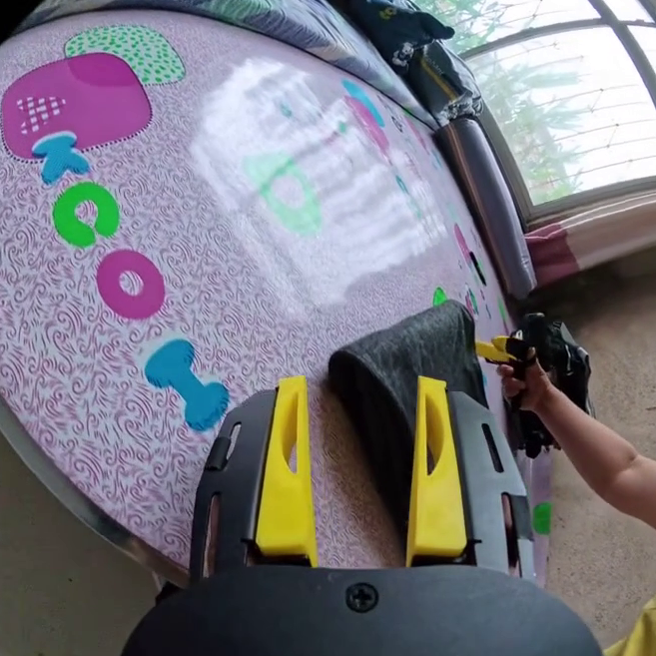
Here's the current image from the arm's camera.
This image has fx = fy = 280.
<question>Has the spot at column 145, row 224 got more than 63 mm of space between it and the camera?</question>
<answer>Yes.</answer>
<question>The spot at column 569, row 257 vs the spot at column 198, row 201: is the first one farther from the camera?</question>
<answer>Yes.</answer>
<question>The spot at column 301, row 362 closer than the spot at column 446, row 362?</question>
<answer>Yes.</answer>
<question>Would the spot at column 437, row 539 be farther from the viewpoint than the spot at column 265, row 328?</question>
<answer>No.</answer>
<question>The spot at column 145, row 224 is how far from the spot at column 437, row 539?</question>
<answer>209 mm.</answer>
